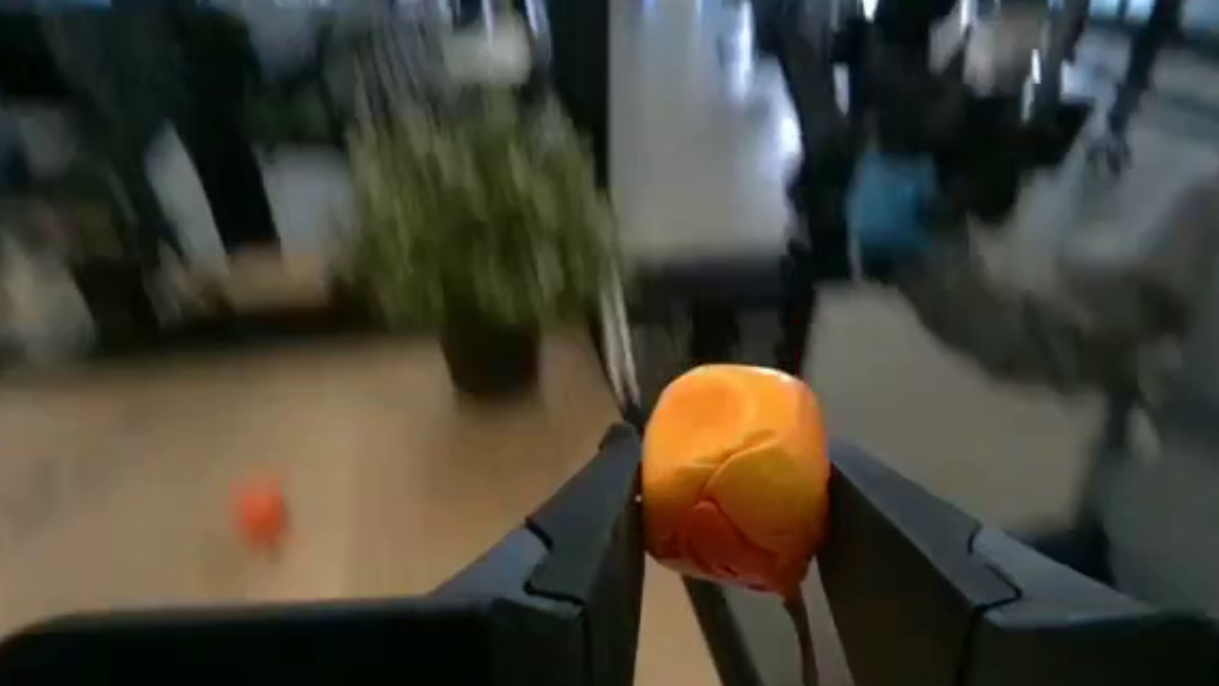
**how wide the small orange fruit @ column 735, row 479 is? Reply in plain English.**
Edge to edge, the small orange fruit @ column 735, row 479 spans 0.024 meters.

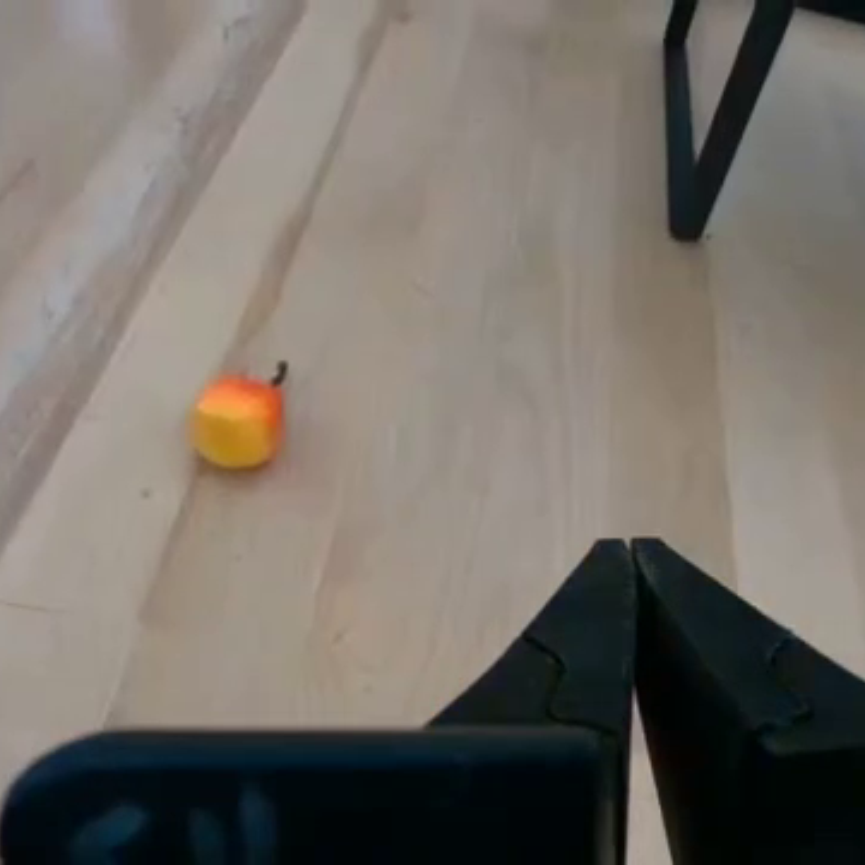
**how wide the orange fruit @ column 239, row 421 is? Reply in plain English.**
Edge to edge, the orange fruit @ column 239, row 421 spans 0.029 meters.

